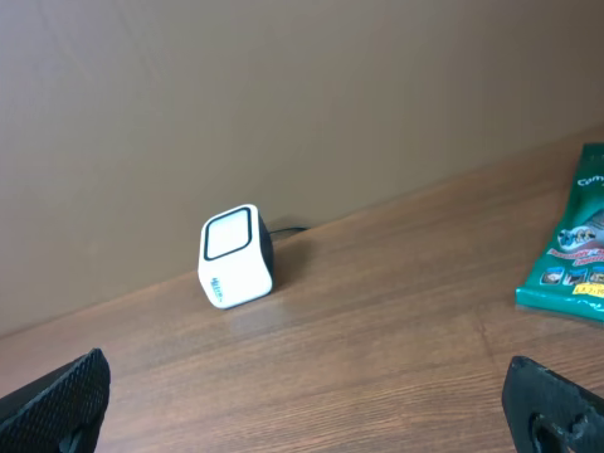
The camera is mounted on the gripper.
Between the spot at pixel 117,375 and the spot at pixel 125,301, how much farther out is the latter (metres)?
~0.193 meters.

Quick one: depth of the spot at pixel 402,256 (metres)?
~0.479 meters.

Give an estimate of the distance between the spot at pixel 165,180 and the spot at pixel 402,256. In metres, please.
~0.376 meters.

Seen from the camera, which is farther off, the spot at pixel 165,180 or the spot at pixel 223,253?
The spot at pixel 165,180.

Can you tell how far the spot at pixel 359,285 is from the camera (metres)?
~0.464 meters.

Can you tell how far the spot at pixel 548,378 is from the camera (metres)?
~0.079 meters.

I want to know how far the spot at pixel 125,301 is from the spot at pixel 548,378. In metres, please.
~0.716 meters.

